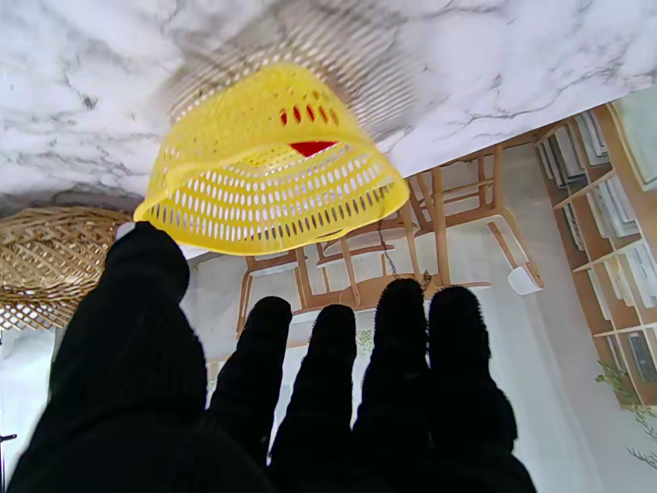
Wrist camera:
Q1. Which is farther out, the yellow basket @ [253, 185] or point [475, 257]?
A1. point [475, 257]

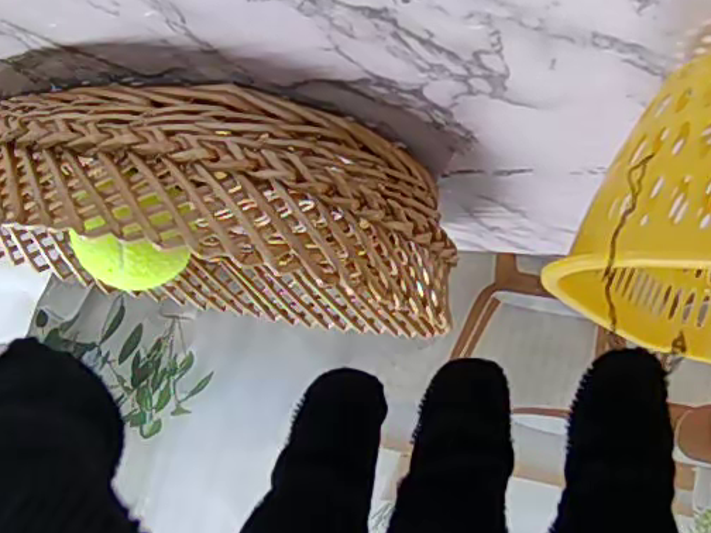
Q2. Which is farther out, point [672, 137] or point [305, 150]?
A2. point [305, 150]

